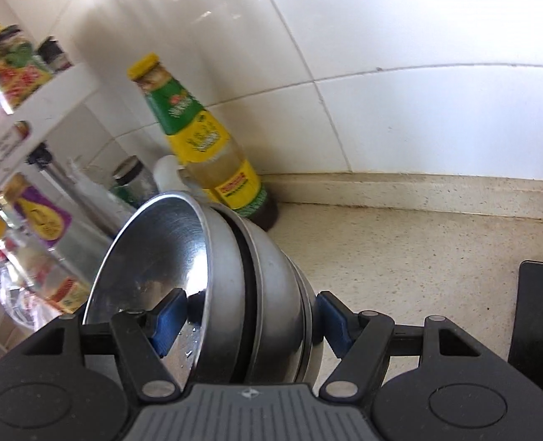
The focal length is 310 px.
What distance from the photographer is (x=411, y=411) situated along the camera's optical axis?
0.159 feet

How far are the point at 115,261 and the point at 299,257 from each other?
24.2cm

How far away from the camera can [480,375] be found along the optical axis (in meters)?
0.055

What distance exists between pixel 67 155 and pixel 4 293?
10.89 inches

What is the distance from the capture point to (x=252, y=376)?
9.0cm

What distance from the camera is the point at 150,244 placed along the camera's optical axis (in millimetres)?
165

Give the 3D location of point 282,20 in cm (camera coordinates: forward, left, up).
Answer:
(24.1, -1.3, 18.1)

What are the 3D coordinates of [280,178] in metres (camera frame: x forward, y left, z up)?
(0.418, -0.013, 0.056)

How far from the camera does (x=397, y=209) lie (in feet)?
1.142

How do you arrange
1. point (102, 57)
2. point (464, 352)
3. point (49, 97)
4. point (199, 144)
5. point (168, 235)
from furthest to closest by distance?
1. point (102, 57)
2. point (199, 144)
3. point (49, 97)
4. point (168, 235)
5. point (464, 352)

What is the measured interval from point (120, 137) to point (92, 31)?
9.31 inches

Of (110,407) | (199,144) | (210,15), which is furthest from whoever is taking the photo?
(199,144)

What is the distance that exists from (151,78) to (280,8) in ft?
0.480

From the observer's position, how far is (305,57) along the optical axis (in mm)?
264

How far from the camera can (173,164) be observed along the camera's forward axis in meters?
0.479

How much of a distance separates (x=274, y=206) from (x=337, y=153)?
0.118m

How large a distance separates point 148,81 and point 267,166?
0.654ft

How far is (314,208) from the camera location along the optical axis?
41.1cm

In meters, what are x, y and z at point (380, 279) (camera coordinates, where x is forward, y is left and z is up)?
(0.302, -0.112, -0.060)

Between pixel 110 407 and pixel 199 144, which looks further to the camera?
pixel 199 144

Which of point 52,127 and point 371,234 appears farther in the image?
point 371,234

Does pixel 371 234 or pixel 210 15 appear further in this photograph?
pixel 371 234

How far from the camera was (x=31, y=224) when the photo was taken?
225 mm
